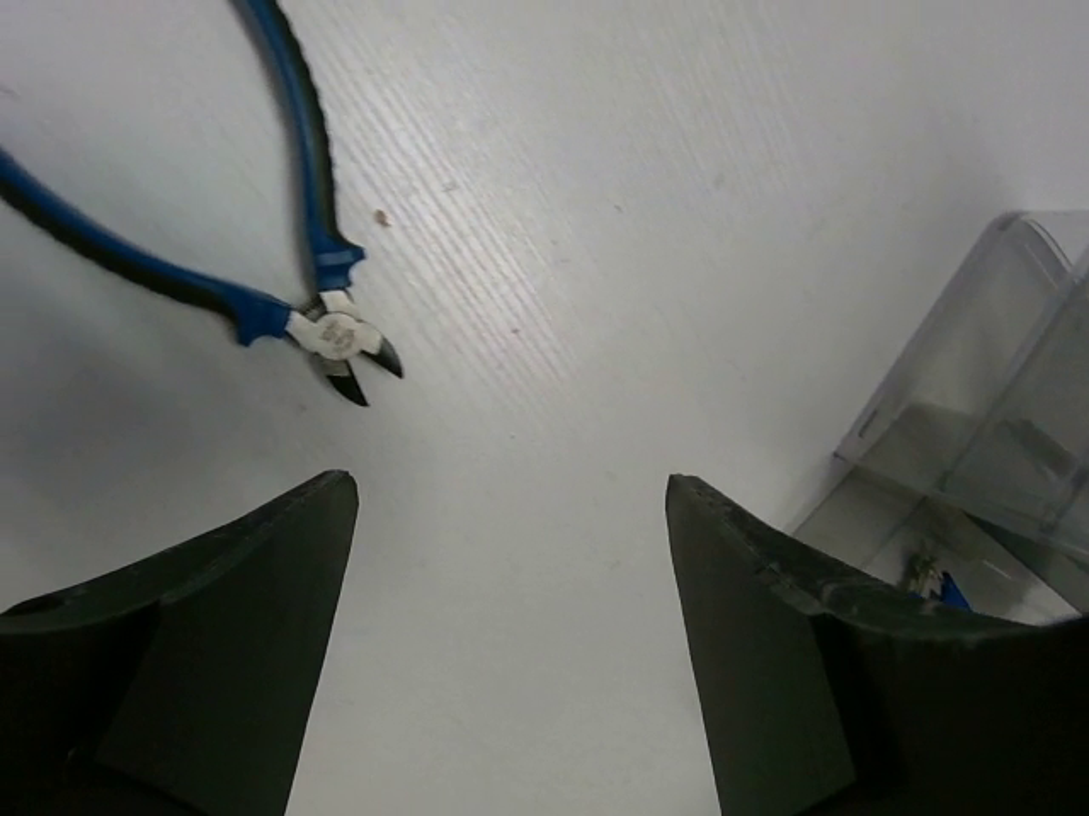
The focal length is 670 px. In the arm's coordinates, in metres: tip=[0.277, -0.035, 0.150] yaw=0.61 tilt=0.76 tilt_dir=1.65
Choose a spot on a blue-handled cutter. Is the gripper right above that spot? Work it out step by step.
Blue-handled cutter: at (330, 330)
Going straight down, the gripper lands at: (373, 380)
Offset right in the picture ≈ -0.018 m
Offset up in the picture ≈ 0.023 m
Picture right, in the arm's axes = (cos(yaw), sin(yaw)) = (cos(0.61), sin(0.61)) = (0.820, 0.573)
Picture up, in the arm's axes = (-sin(yaw), cos(yaw)) = (-0.573, 0.820)
Move = offset right × picture right + offset up × picture up = -0.018 × (0.820, 0.573) + 0.023 × (-0.573, 0.820) = (-0.028, 0.009) m
Goal = tip + move = (0.277, -0.035) + (-0.028, 0.009) = (0.249, -0.026) m
Distance to move = √((-0.028)² + 0.009²) = 0.029 m
Lined up (within 0.02 m)? 0.029 ≥ 0.02, so no
